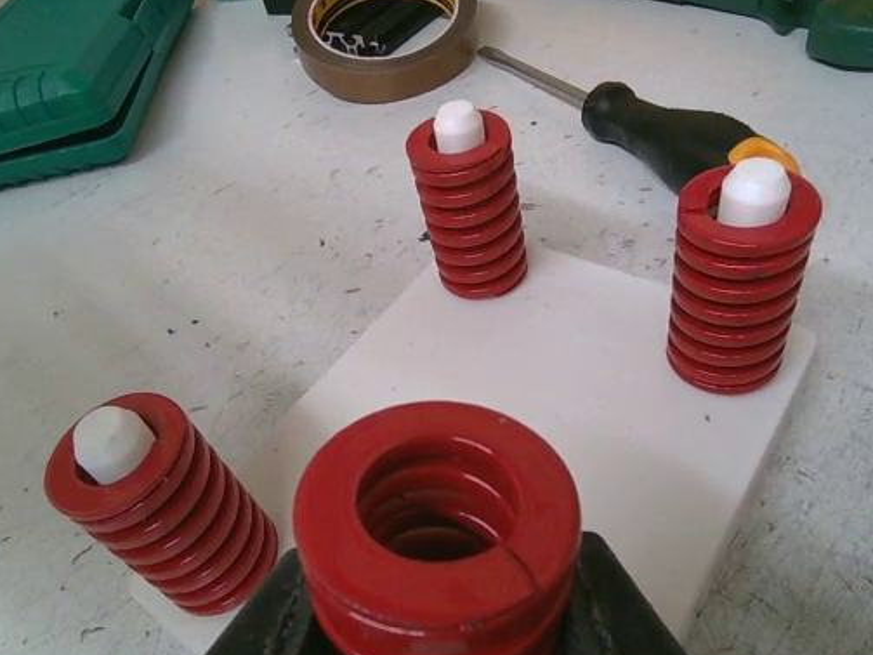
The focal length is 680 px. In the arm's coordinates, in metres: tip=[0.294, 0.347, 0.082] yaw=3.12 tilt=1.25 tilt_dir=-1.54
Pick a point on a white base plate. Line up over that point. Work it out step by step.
White base plate: at (563, 355)
Spot straight below the gripper: (431, 572)
Error right in the picture ≈ 0.029 m
Error up in the picture ≈ 0.091 m
Picture right, in the arm's axes = (cos(yaw), sin(yaw)) = (cos(3.12), sin(3.12)) = (-1.000, 0.022)
Picture up, in the arm's axes = (-sin(yaw), cos(yaw)) = (-0.022, -1.000)
Move = error right × picture right + error up × picture up = 0.029 × (-1.000, 0.022) + 0.091 × (-0.022, -1.000) = (-0.031, -0.090) m
Goal = tip + move = (0.294, 0.347) + (-0.031, -0.090) = (0.263, 0.257) m
Distance to move = √((-0.031)² + (-0.090)²) = 0.095 m
Lined up to begin with (within 0.02 m)? 0.095 ≥ 0.02, so no
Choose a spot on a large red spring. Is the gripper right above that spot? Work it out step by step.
Large red spring: at (177, 520)
Spot straight below the gripper: (431, 572)
Error right in the picture ≈ -0.051 m
Error up in the picture ≈ 0.021 m
Picture right, in the arm's axes = (cos(yaw), sin(yaw)) = (cos(3.12), sin(3.12)) = (-1.000, 0.022)
Picture up, in the arm's axes = (-sin(yaw), cos(yaw)) = (-0.022, -1.000)
Move = error right × picture right + error up × picture up = -0.051 × (-1.000, 0.022) + 0.021 × (-0.022, -1.000) = (0.051, -0.022) m
Goal = tip + move = (0.294, 0.347) + (0.051, -0.022) = (0.345, 0.325) m
Distance to move = √(0.051² + (-0.022)²) = 0.056 m
Lined up (within 0.02 m)? 0.056 ≥ 0.02, so no
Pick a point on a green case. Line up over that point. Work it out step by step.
Green case: at (42, 94)
Spot straight below the gripper: (431, 572)
Error right in the picture ≈ -0.195 m
Error up in the picture ≈ 0.261 m
Picture right, in the arm's axes = (cos(yaw), sin(yaw)) = (cos(3.12), sin(3.12)) = (-1.000, 0.022)
Picture up, in the arm's axes = (-sin(yaw), cos(yaw)) = (-0.022, -1.000)
Move = error right × picture right + error up × picture up = -0.195 × (-1.000, 0.022) + 0.261 × (-0.022, -1.000) = (0.189, -0.265) m
Goal = tip + move = (0.294, 0.347) + (0.189, -0.265) = (0.483, 0.082) m
Distance to move = √(0.189² + (-0.265)²) = 0.325 m
Lined up to begin with (within 0.02 m)? 0.325 ≥ 0.02, so no
